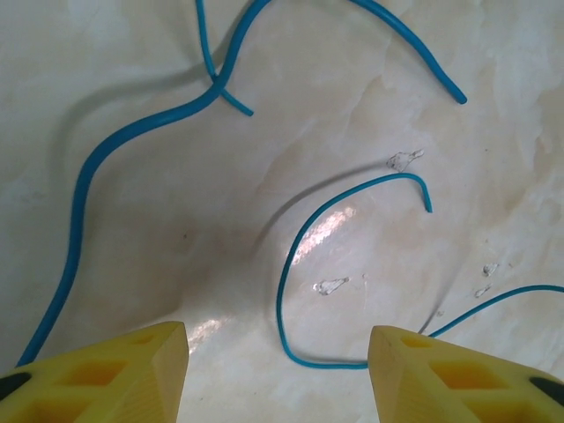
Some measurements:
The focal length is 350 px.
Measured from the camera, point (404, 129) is 4.9 inches away.
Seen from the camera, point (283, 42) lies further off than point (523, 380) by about 1.5 inches.
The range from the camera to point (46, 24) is 3.2 inches.
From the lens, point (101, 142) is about 3.5 inches away.
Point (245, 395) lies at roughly 4.7 inches from the camera.
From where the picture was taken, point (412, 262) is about 5.4 inches away.
